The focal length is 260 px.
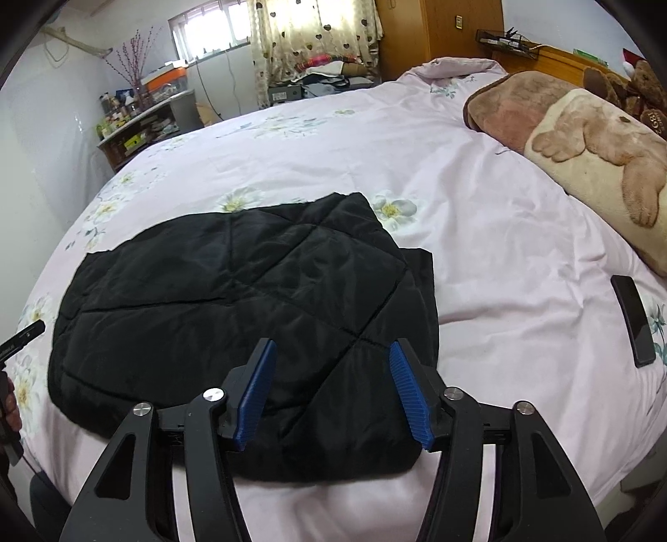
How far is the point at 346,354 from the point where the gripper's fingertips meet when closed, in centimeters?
2.9

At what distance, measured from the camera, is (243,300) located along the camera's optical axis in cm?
16.9

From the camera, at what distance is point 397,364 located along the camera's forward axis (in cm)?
10.6

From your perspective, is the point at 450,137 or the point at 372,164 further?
the point at 450,137

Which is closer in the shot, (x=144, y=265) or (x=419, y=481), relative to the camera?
(x=419, y=481)

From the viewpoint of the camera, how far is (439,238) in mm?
295

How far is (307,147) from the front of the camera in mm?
532

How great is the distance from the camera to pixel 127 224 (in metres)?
0.459

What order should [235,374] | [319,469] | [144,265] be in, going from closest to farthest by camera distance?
1. [235,374]
2. [319,469]
3. [144,265]

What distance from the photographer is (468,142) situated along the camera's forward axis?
45.0cm

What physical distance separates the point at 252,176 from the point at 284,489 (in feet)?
1.722

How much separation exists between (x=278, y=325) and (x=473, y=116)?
0.729m

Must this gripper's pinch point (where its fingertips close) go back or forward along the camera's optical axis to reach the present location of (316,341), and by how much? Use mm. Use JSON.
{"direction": "forward", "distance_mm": 28}

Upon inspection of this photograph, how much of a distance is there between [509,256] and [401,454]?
0.848ft

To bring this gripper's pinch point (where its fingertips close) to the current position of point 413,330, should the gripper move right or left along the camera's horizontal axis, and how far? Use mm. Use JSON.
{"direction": "right", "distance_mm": 55}

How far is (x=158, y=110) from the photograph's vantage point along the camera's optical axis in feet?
3.893

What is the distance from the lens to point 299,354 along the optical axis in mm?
154

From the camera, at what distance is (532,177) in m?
0.347

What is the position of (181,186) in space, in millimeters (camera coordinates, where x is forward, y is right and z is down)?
(523, -366, -231)

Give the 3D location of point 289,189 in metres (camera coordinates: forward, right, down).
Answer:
(0.426, -0.073, -0.160)

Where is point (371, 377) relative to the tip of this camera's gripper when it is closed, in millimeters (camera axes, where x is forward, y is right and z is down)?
(23, 24, 24)

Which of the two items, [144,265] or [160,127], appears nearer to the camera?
[144,265]

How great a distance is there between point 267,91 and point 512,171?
5.346 ft

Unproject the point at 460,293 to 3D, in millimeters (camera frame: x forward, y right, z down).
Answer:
(241, 134, 13)

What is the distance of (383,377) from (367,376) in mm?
11

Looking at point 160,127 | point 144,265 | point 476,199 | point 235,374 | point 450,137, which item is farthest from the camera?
point 160,127

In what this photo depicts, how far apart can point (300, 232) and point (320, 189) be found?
0.227 metres
